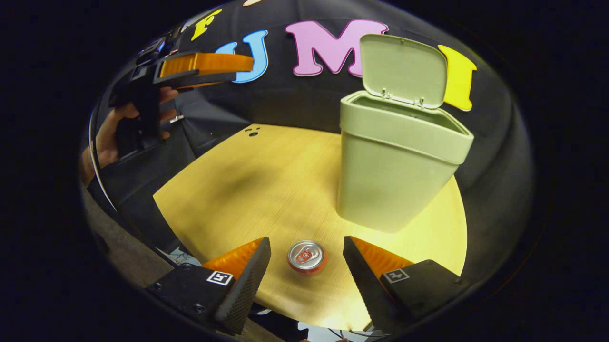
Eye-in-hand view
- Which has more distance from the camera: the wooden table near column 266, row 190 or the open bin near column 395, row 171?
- the wooden table
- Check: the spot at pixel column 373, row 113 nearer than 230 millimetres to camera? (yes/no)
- yes
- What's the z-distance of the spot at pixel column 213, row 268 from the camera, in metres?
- about 0.074 metres
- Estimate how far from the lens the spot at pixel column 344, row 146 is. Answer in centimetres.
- about 21.8 centimetres
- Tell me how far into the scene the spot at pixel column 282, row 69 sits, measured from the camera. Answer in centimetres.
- about 44.9 centimetres
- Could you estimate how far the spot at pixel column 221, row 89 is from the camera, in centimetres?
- about 63.5 centimetres
